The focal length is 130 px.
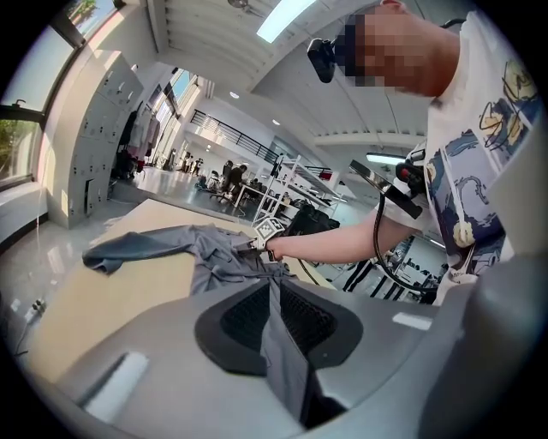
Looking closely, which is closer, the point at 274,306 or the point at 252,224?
the point at 274,306

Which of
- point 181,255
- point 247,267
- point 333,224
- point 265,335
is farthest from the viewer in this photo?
point 333,224

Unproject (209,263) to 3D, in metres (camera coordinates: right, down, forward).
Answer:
(-0.214, 0.156, 0.403)

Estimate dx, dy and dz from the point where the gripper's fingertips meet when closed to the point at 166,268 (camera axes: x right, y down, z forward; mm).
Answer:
(-313, 94, 189)

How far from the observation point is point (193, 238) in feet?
1.64

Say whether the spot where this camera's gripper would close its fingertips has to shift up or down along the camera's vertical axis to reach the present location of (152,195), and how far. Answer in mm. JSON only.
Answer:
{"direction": "up", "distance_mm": 469}

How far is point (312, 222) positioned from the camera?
207.7 centimetres

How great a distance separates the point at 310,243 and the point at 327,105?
2.57 m

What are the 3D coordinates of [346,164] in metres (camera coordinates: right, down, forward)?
(2.235, -1.623, 3.423)

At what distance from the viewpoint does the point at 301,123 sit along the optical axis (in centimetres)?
256.3

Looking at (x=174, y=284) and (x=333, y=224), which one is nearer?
(x=174, y=284)

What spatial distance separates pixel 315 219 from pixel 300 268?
56.47 inches

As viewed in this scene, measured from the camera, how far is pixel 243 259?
542mm

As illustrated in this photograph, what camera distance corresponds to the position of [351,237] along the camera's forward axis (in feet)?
1.00

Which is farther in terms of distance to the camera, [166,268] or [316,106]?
[316,106]

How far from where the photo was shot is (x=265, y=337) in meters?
0.24

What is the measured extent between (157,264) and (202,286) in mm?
155

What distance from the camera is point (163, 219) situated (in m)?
0.53

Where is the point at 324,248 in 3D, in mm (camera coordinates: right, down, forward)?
(151, 87, 351)

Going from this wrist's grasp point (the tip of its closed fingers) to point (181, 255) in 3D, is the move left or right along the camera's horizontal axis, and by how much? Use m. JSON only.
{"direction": "left", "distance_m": 0.319}

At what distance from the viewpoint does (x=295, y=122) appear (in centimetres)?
250.1

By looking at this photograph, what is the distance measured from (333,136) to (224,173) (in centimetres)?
293.3

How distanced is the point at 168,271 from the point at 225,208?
3.09m

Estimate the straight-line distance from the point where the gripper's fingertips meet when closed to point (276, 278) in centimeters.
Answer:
41.8

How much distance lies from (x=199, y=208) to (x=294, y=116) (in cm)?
284.7

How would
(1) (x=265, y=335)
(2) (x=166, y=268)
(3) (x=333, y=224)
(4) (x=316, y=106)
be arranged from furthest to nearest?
(3) (x=333, y=224)
(4) (x=316, y=106)
(2) (x=166, y=268)
(1) (x=265, y=335)

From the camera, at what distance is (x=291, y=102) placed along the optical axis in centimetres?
202.8
